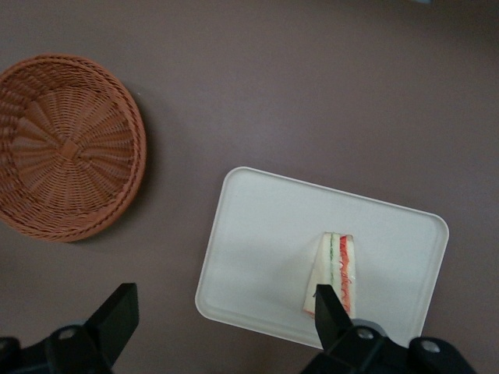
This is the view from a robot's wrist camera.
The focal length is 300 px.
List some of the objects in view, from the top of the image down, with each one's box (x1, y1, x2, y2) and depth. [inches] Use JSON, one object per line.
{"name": "brown wicker basket", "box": [0, 55, 146, 242], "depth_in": 19.8}
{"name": "white rectangular tray", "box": [196, 168, 448, 348], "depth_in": 20.0}
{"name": "sandwich", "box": [303, 232, 356, 318], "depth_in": 18.1}

